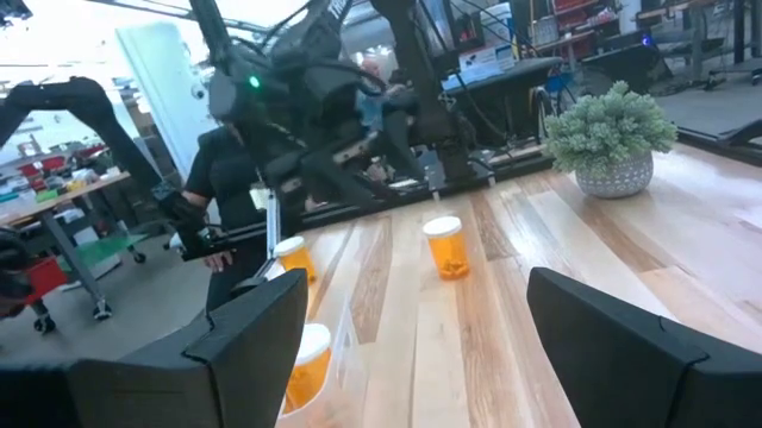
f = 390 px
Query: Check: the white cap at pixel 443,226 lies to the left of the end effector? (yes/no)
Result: No.
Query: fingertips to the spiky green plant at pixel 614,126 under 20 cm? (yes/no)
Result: No.
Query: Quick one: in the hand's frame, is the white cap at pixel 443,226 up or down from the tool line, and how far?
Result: Down: 11.4 cm.
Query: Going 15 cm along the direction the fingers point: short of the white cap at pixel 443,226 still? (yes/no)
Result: Yes.
